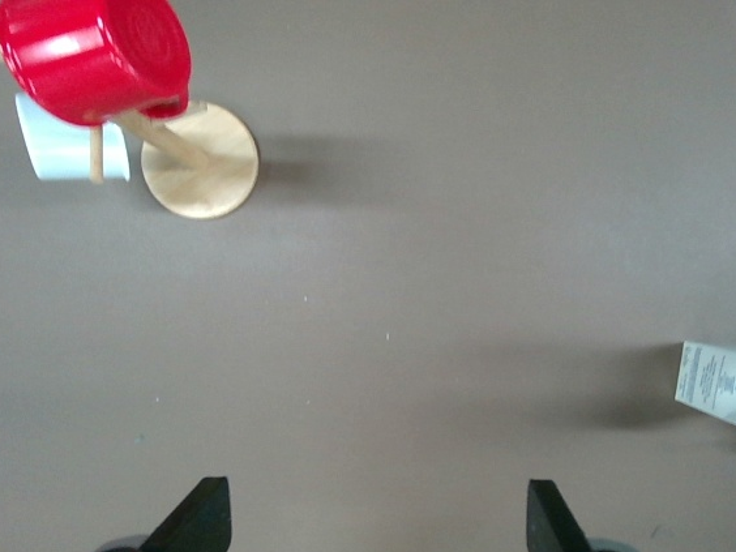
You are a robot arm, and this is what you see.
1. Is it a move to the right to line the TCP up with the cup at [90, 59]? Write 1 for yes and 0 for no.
0
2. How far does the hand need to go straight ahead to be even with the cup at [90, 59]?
11.5 cm or so.
